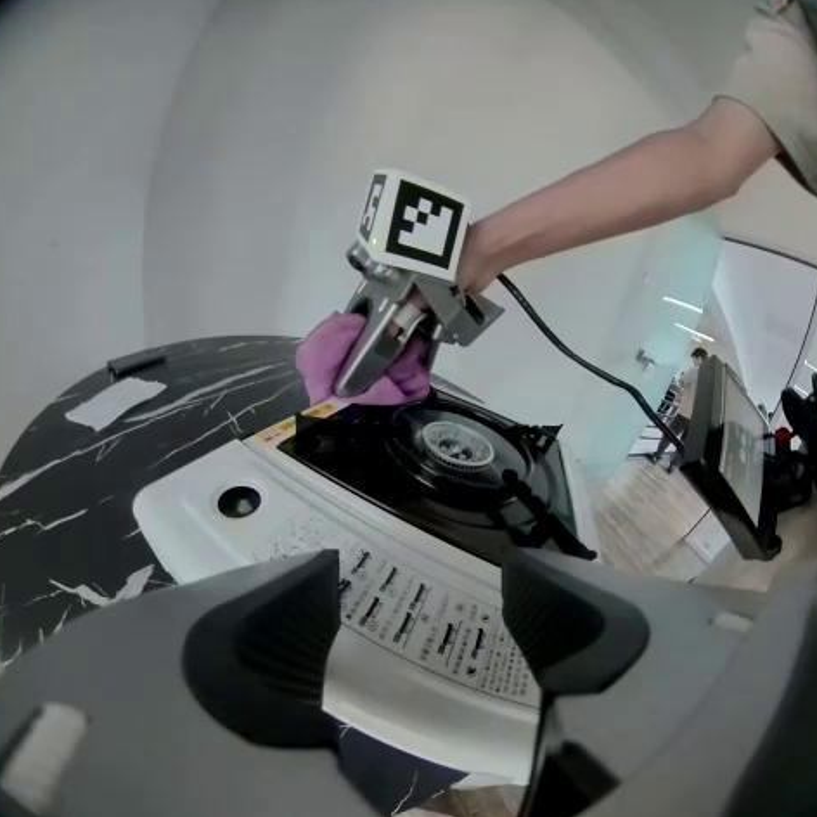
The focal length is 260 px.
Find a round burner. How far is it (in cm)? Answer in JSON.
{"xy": [452, 443], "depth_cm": 24.3}
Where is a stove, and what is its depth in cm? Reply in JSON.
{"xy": [423, 494], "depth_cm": 16.5}
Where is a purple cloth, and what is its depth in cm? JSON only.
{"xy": [407, 383], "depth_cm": 26.0}
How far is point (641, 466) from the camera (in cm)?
246.7
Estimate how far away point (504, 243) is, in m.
0.19
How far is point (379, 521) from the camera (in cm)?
13.6
